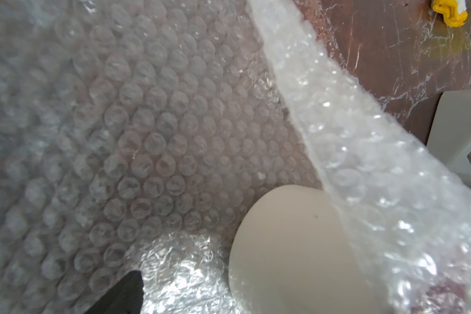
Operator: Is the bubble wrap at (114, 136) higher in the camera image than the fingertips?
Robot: Yes.
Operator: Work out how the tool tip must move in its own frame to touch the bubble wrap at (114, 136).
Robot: Left 5.4 cm, up 5.2 cm and forward 2.7 cm.
